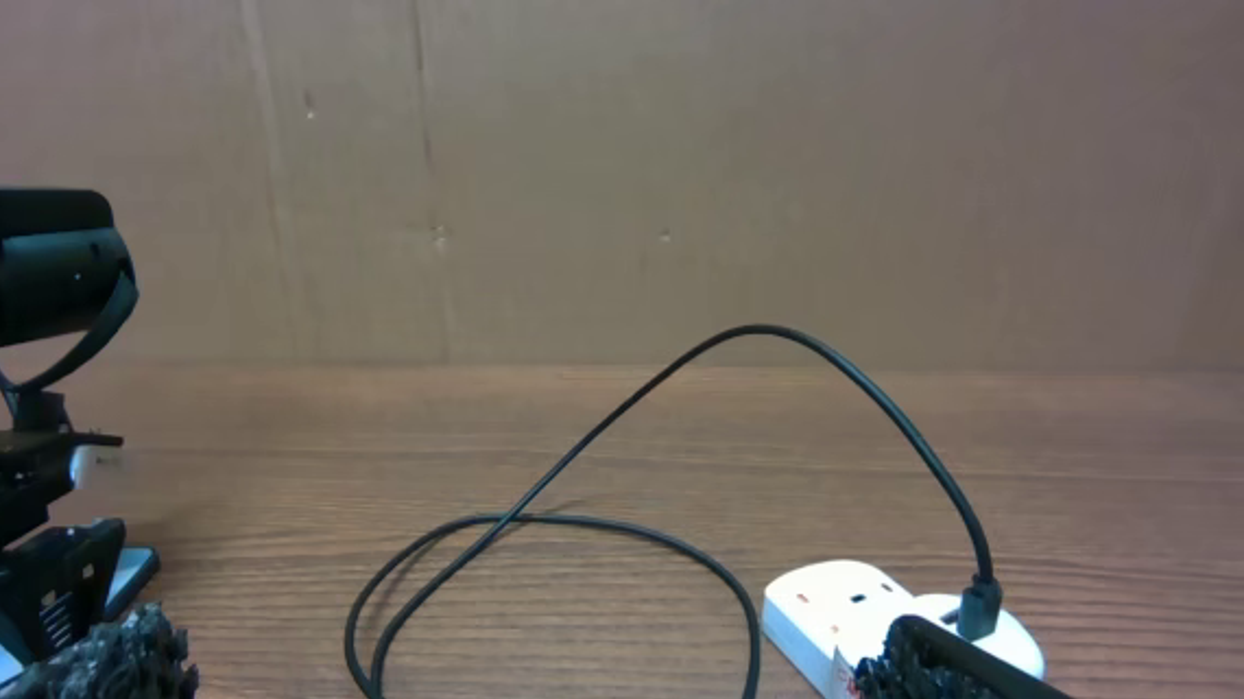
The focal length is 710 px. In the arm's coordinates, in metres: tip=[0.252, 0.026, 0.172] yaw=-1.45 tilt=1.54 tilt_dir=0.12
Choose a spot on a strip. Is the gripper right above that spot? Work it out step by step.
Strip: at (863, 612)
Spot straight below the gripper: below the picture
Offset right in the picture ≈ 0.136 m
Offset up in the picture ≈ 0.166 m
Picture right, in the arm's axes = (cos(yaw), sin(yaw)) = (cos(-1.45), sin(-1.45)) = (0.121, -0.993)
Picture up, in the arm's axes = (-sin(yaw), cos(yaw)) = (0.993, 0.121)
Move = offset right * picture right + offset up * picture up = 0.136 * (0.121, -0.993) + 0.166 * (0.993, 0.121) = (0.181, -0.115) m
New position = tip + move = (0.252, 0.026) + (0.181, -0.115) = (0.433, -0.089) m
Length of the move = sqrt(0.181^2 + (-0.115)^2) = 0.214 m
Lined up (within 0.02 m)? 0.214 >= 0.02, so no
